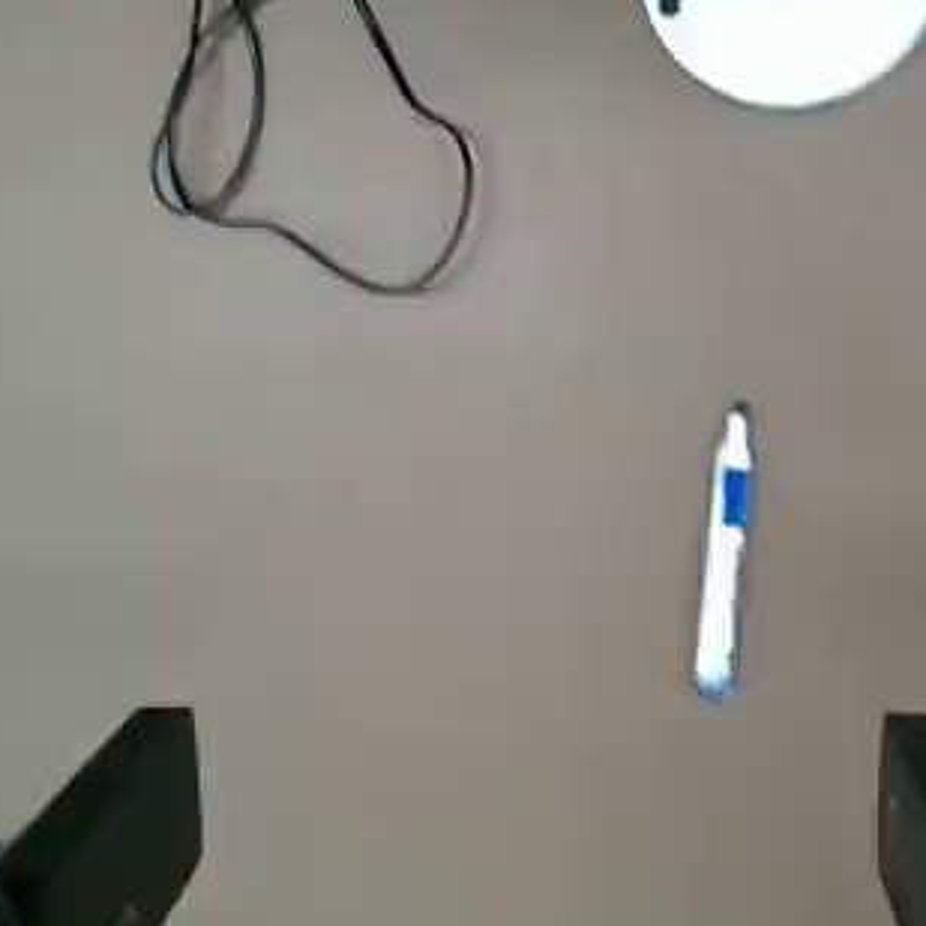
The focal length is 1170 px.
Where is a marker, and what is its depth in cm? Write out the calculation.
Pixel: (732, 471)
Edges: (711, 699), (737, 403)
Span in the image = √((737 − 711)² + (699 − 403)²) = 297 px
Real span ≈ 14.0 cm
Distance from the camera = focal length × real span / span in the image = 1170 × 14.0 / 297 = 55.2 cm
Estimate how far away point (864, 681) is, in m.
0.542
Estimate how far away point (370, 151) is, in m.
0.571
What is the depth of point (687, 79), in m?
0.550
